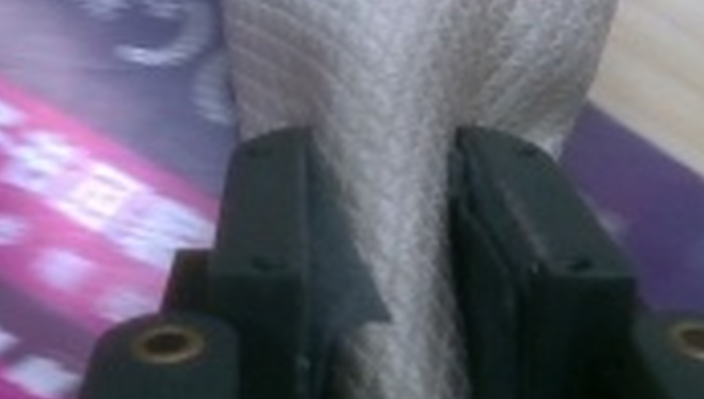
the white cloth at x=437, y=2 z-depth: 9.6 centimeters
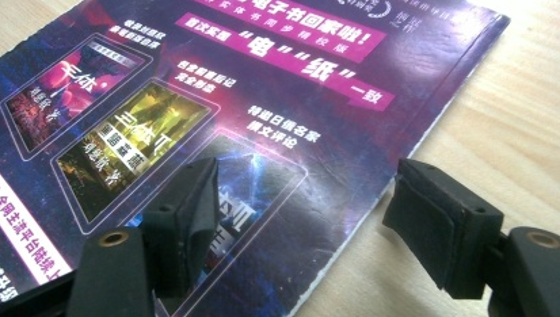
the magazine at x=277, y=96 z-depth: 13.5 centimeters
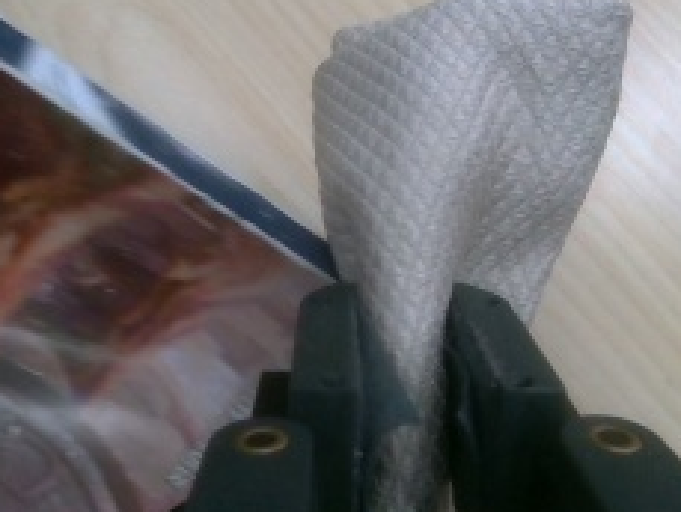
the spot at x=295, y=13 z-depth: 21.2 centimeters
